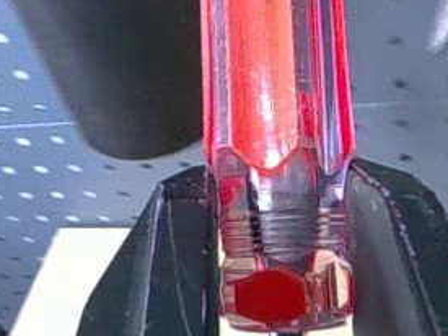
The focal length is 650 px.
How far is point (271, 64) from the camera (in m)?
0.10
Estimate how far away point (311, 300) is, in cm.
9.2
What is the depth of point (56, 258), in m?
0.42
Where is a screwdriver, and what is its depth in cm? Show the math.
Position in the image: (279, 118)
Endpoints: (204, 139), (352, 135)
Span in the image = sqrt((352 - 204)^2 + (139 - 135)^2) = 148 px
Physical span: about 2.4 cm
Depth = focal length * physical span / span in the image = 650 * 2.4 / 148 = 10.5 cm
